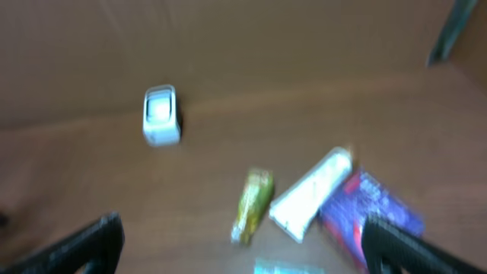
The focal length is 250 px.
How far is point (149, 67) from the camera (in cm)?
68.0
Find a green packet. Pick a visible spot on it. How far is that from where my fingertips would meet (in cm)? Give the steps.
Where the fingertips would meet: pixel (240, 226), depth ≈ 9.5 cm
Green packet: pixel (259, 183), depth ≈ 49.1 cm
Forward = object depth - fingertip depth = 49.1 - 9.5 = 39.6 cm
Right of the fingertips ≈ 3.7 cm
Down from the fingertips ≈ 6.0 cm
Straight-line distance = sqrt(forward^2 + right^2 + down^2) = sqrt(39.6^2 + 3.7^2 + 6.0^2) = 40.2 cm
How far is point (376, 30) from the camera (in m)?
0.612
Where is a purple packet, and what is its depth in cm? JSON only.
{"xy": [361, 199], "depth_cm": 42.8}
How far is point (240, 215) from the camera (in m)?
0.459
